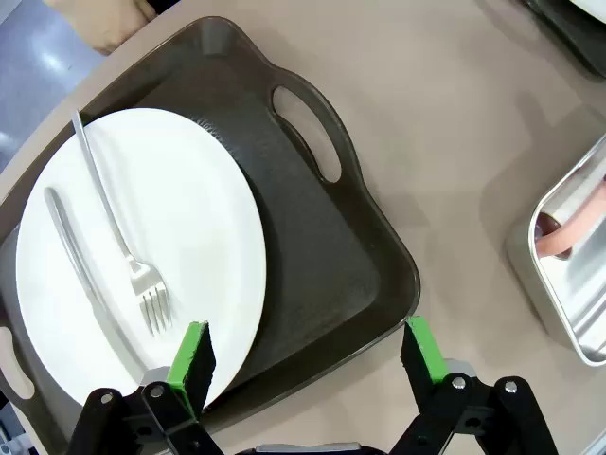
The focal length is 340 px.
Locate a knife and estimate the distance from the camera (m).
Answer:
(80, 265), 0.252 m

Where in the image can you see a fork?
(123, 246)

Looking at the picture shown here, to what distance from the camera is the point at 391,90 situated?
250mm

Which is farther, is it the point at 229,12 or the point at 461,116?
the point at 229,12

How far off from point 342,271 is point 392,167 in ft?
0.277

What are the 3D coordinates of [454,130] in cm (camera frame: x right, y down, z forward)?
(11.8, -8.0, 24.1)

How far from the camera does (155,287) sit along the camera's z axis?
9.50 inches

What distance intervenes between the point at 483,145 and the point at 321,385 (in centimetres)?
21.9

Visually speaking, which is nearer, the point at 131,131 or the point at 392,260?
the point at 392,260

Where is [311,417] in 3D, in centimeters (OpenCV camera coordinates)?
(0.7, 13.7, 23.1)

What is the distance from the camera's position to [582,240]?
21.5cm

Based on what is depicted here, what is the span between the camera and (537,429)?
65mm

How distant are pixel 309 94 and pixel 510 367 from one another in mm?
256

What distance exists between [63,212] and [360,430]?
0.308 meters

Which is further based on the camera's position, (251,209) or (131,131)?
(131,131)

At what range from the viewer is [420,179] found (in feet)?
0.787

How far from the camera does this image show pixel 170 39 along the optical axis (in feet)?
0.798

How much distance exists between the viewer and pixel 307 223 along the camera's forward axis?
24.4 cm

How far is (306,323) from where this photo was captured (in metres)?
0.237
